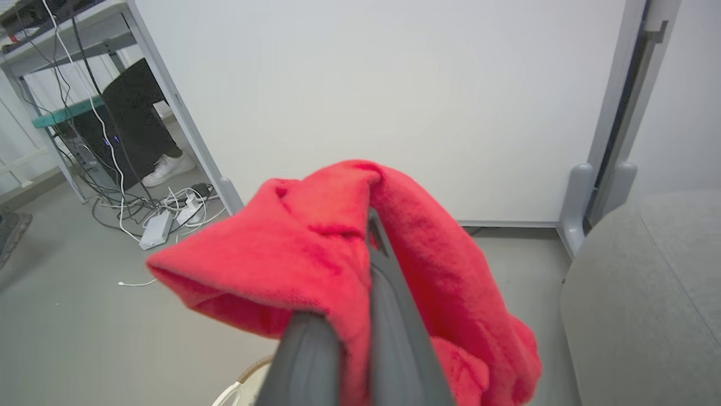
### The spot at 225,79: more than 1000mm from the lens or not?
Nope

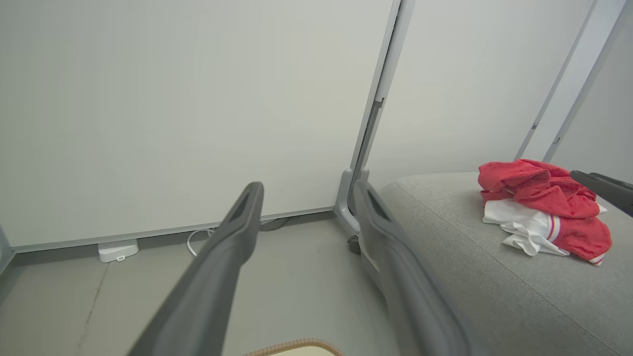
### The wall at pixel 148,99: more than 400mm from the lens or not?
Yep

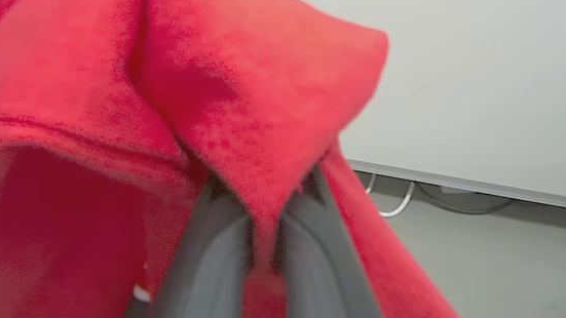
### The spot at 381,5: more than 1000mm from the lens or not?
Nope

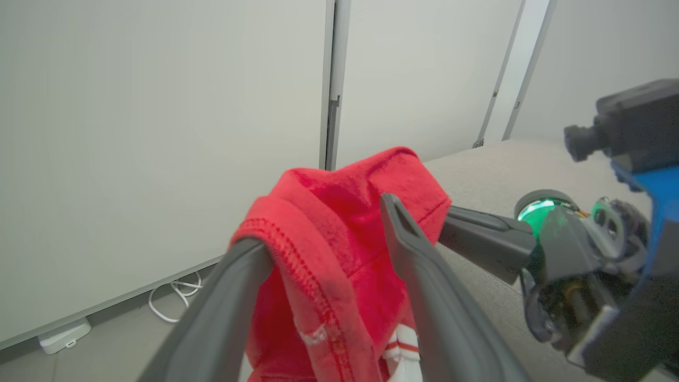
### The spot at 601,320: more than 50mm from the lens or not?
Yep

